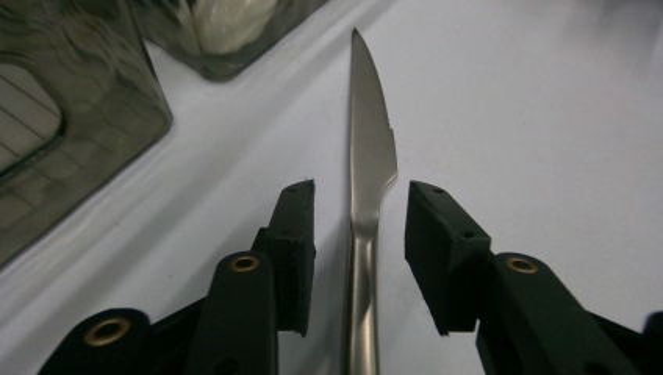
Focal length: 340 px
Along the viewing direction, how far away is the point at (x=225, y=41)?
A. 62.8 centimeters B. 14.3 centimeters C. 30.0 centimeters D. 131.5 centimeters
B. 14.3 centimeters
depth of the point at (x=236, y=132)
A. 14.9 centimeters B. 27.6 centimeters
A. 14.9 centimeters
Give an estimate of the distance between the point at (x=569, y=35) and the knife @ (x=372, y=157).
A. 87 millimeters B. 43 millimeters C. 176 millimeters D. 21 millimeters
C. 176 millimeters
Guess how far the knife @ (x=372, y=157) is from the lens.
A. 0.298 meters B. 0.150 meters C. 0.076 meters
B. 0.150 meters
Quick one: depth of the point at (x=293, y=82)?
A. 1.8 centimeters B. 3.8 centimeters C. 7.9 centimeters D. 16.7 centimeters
D. 16.7 centimeters
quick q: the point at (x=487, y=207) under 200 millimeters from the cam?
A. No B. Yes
B. Yes
